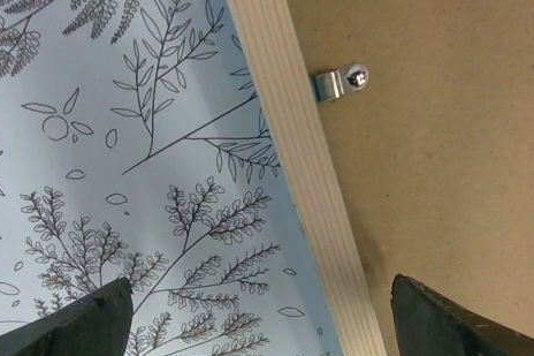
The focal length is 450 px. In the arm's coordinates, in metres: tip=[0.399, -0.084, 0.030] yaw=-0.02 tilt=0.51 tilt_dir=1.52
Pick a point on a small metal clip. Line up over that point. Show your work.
Small metal clip: at (348, 80)
Spot straight below the gripper: (260, 267)
Offset right in the picture: about 0.026 m
Offset up in the picture: about 0.066 m
Picture right, in the arm's axes = (cos(yaw), sin(yaw)) = (cos(-0.02), sin(-0.02)) = (1.000, -0.020)
Picture up, in the arm's axes = (-sin(yaw), cos(yaw)) = (0.020, 1.000)
Move = offset right * picture right + offset up * picture up = 0.026 * (1.000, -0.020) + 0.066 * (0.020, 1.000) = (0.027, 0.065) m
Goal = tip + move = (0.399, -0.084) + (0.027, 0.065) = (0.426, -0.019) m
Distance to move = sqrt(0.027^2 + 0.065^2) = 0.070 m
Already lined up (within 0.02 m)? 0.070 >= 0.02, so no
